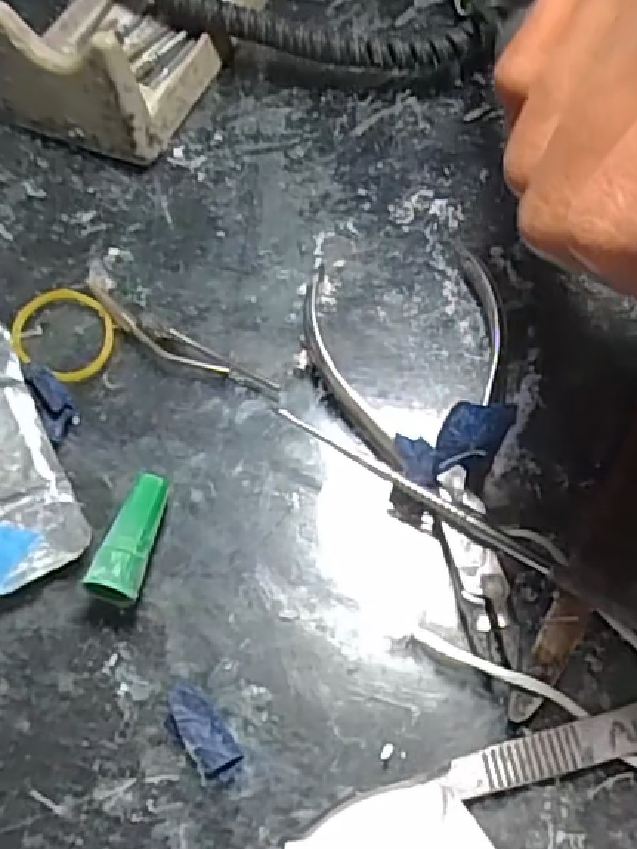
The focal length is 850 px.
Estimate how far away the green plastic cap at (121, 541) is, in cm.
22.2
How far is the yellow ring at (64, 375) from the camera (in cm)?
26.0
